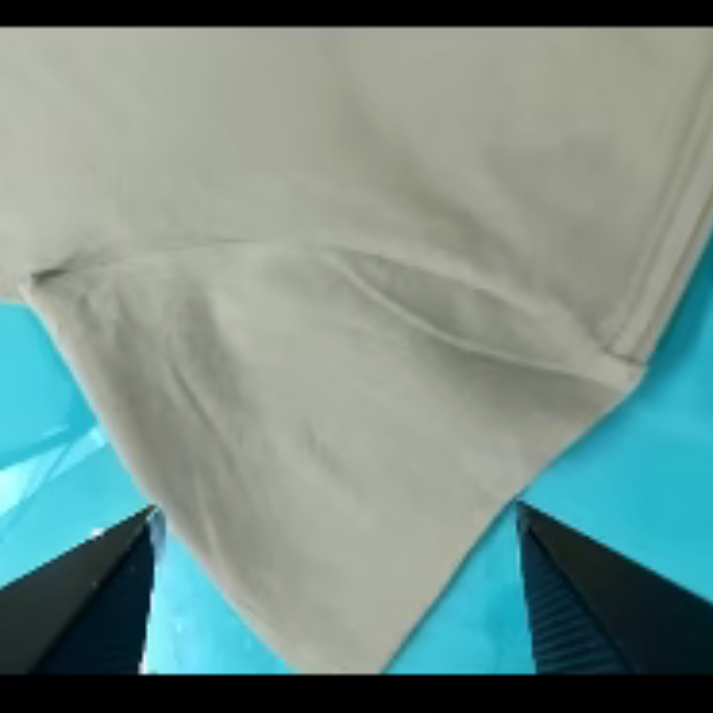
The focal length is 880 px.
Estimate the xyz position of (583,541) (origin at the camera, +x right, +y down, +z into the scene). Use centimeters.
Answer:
(3.9, 3.2, 15.5)

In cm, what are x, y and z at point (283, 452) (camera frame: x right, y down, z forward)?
(-2.5, 3.3, 30.1)

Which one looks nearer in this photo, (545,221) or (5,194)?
(545,221)

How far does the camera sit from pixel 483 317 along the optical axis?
0.25m

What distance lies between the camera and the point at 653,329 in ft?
0.75

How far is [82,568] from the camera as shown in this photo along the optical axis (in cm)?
12.8

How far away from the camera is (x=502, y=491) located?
0.26m

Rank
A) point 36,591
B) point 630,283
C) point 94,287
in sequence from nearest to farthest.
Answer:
1. point 36,591
2. point 630,283
3. point 94,287

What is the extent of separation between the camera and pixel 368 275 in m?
0.26

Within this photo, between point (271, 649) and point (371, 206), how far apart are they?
185 mm

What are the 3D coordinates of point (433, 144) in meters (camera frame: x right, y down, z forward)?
(0.020, -0.056, 0.238)

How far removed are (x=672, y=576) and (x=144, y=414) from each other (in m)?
0.19

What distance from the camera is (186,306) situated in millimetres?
299

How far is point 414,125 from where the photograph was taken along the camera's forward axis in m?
0.24

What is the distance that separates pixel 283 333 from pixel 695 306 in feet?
0.40

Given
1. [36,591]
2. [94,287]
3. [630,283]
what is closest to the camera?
[36,591]

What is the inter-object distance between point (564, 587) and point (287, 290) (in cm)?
14.8

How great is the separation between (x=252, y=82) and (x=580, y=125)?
3.70 inches

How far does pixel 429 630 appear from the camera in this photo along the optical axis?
11.90 inches

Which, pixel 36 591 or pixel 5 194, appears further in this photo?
pixel 5 194

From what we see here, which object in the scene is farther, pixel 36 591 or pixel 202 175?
pixel 202 175

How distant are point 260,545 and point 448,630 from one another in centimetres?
7.4

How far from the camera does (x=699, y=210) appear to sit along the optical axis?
21.4 centimetres
